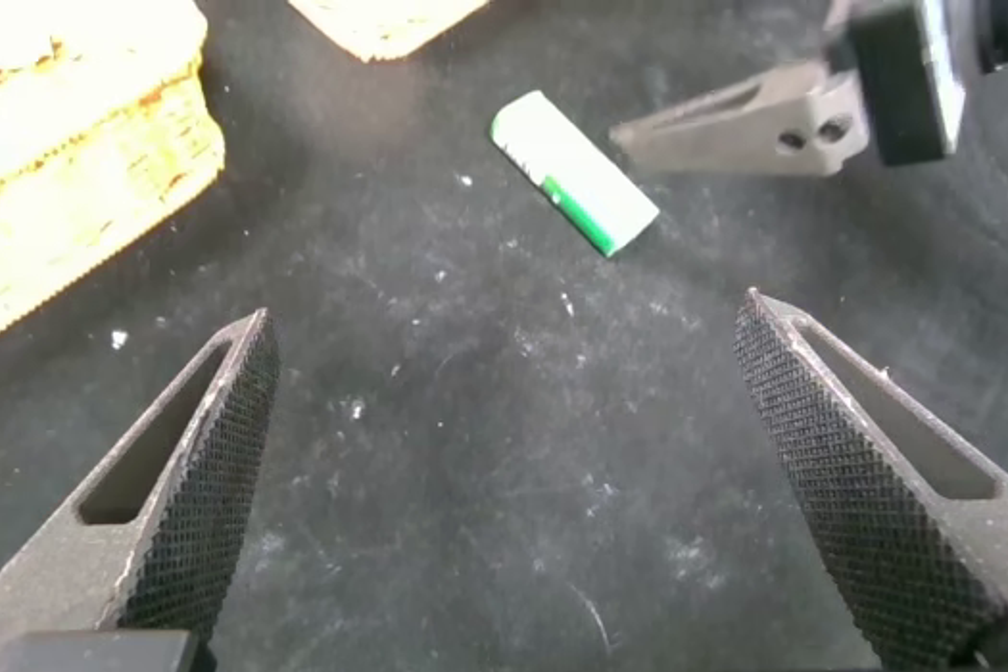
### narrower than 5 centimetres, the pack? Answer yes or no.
yes

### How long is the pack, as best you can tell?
8.5 centimetres

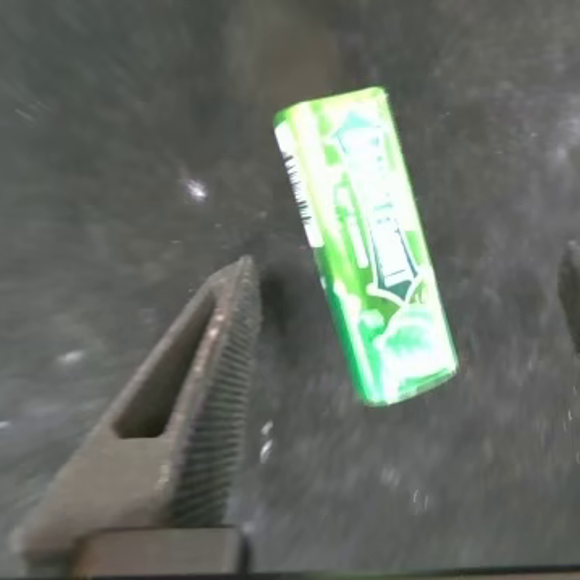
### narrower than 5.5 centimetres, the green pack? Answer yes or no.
yes

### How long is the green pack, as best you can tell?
8.3 centimetres

